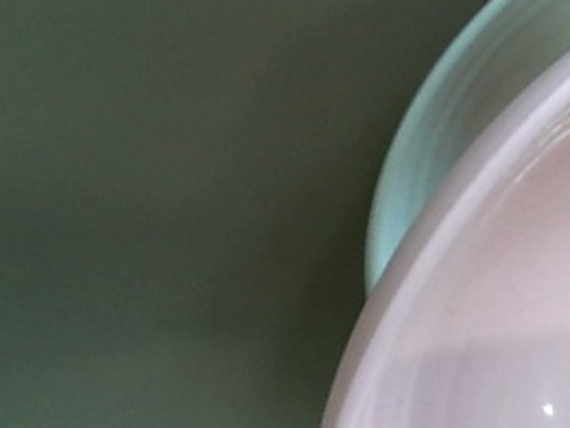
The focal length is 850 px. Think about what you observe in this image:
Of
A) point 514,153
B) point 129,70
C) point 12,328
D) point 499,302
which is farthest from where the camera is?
point 12,328

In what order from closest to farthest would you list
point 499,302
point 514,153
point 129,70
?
point 514,153, point 499,302, point 129,70

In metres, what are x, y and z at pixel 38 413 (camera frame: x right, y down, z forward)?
(-0.076, 0.062, 0.270)

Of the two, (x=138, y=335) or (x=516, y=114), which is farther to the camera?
(x=138, y=335)

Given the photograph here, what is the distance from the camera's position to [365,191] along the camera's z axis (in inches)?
9.83

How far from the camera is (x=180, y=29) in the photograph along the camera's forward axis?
219 mm

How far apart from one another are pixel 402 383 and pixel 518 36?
3.79 inches

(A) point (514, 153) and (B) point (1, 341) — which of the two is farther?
(B) point (1, 341)

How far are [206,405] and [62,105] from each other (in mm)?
110

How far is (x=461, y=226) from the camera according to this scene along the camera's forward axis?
144mm

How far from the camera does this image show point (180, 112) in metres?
0.229

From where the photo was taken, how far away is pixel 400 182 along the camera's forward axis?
23.2cm

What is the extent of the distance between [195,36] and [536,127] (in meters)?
0.106

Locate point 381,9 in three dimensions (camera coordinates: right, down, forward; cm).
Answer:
(2.6, -5.4, 22.4)

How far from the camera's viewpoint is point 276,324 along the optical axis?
26.8 cm

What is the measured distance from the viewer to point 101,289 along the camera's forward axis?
0.252 meters

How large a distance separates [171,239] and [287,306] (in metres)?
0.043

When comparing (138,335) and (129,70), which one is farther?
(138,335)

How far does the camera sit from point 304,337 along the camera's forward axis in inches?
10.71

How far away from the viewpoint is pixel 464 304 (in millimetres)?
195

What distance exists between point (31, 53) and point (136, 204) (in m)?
0.049

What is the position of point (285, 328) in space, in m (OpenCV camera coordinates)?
(0.001, 0.036, 0.269)
